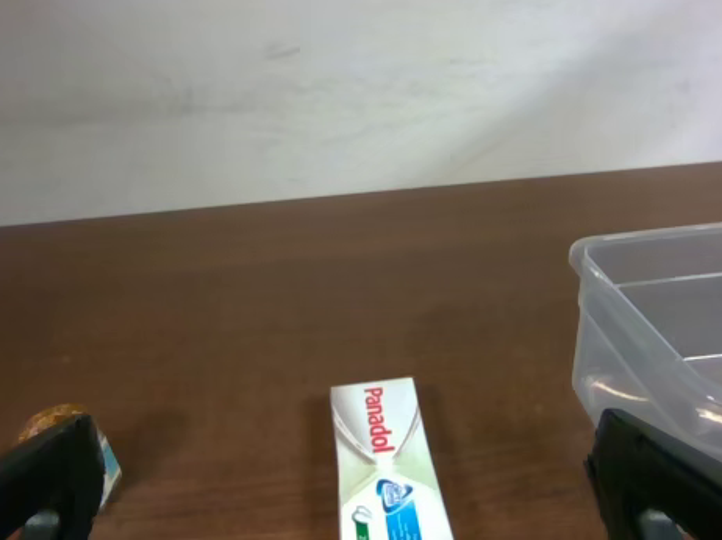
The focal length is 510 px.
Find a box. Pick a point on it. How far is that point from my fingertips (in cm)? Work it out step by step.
Where the fingertips would meet: pixel (346, 440), depth ~ 9.5 cm
Box: pixel (389, 490), depth ~ 23.9 cm
Ahead = object depth - fingertip depth = 23.9 - 9.5 = 14.4 cm
Right of the fingertips ~ 1.9 cm
Down from the fingertips ~ 7.5 cm
Distance = sqrt(ahead**2 + right**2 + down**2) = sqrt(14.4**2 + 1.9**2 + 7.5**2) = 16.3 cm
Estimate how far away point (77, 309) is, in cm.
44.0
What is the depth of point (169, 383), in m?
0.35
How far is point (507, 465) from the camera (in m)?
0.28
